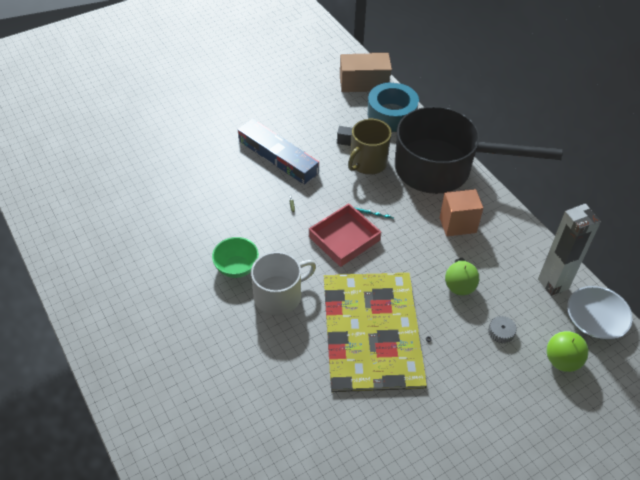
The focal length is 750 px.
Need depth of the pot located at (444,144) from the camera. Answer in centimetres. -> 167
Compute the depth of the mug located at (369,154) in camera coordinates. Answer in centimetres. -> 157
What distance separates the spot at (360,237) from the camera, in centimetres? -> 150
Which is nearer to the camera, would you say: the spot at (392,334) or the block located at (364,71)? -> spot at (392,334)
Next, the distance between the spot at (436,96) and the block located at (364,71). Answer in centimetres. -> 152
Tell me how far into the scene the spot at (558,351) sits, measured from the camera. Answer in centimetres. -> 129
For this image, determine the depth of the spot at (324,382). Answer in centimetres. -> 130
